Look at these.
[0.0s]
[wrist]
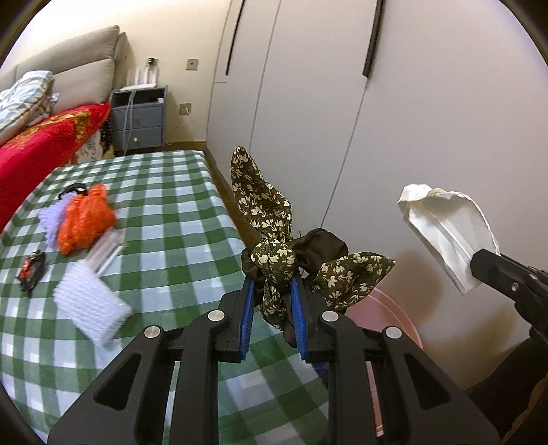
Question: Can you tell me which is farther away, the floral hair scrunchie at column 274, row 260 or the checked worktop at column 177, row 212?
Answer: the checked worktop

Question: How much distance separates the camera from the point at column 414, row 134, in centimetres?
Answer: 22.5 cm

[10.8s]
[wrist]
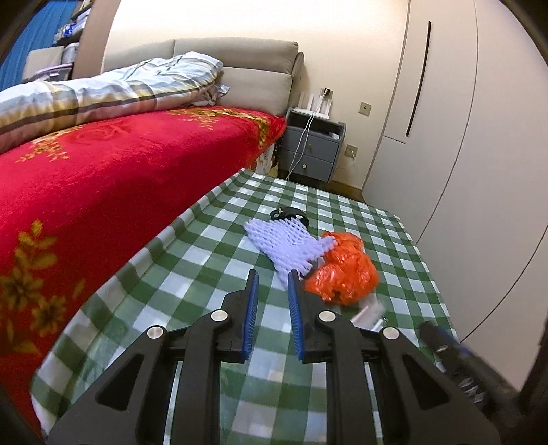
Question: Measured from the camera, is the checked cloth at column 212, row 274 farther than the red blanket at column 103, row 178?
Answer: yes

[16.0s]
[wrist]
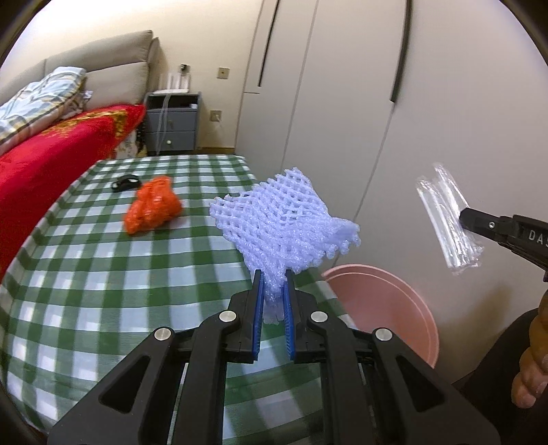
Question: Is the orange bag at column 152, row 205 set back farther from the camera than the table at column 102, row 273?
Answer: yes

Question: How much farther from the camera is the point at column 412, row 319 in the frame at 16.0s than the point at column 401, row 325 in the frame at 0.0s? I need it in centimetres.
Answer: 4.7 cm

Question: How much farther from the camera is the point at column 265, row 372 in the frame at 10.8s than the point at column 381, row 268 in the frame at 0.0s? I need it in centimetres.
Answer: 4.6 cm

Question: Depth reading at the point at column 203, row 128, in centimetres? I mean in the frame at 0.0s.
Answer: 141.1 cm

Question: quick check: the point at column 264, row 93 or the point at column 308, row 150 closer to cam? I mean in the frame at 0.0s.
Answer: the point at column 308, row 150

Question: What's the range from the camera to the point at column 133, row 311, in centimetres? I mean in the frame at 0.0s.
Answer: 16.4 cm

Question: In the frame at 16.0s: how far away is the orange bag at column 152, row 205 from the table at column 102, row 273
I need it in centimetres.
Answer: 12.2 cm

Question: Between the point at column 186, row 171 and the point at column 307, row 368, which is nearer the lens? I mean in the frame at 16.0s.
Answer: the point at column 307, row 368

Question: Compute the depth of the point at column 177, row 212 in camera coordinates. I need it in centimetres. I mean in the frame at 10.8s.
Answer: 29.4 cm

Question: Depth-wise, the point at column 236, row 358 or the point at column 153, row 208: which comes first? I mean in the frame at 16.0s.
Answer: the point at column 236, row 358

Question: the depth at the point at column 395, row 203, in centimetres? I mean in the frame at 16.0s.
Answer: 36.7 cm

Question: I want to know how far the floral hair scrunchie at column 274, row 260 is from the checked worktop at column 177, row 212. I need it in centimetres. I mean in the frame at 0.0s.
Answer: 26.2 cm

